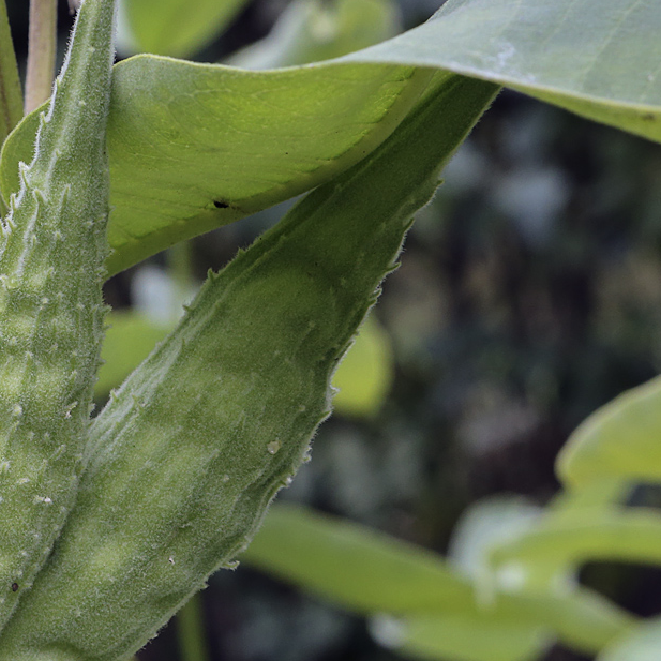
I'm trying to tell which is farther from the camera, the green seed pod located at (x=11, y=404) or the broad green leaf located at (x=414, y=579).
broad green leaf
